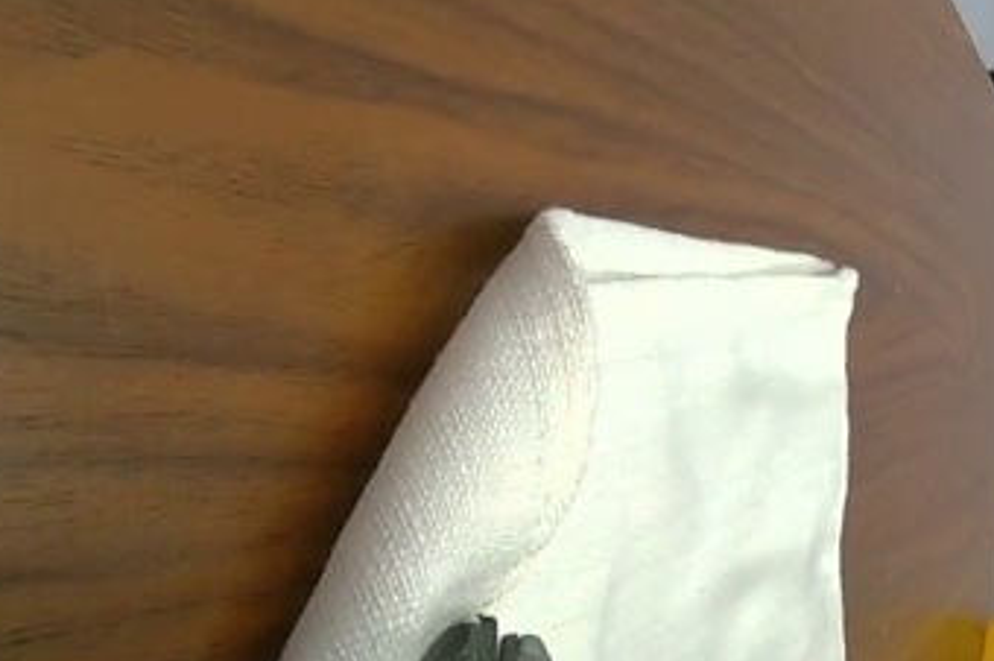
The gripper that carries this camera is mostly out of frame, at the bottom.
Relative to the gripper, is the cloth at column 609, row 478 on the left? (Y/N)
N.
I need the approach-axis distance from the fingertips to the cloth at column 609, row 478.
4.4 cm along the approach axis.
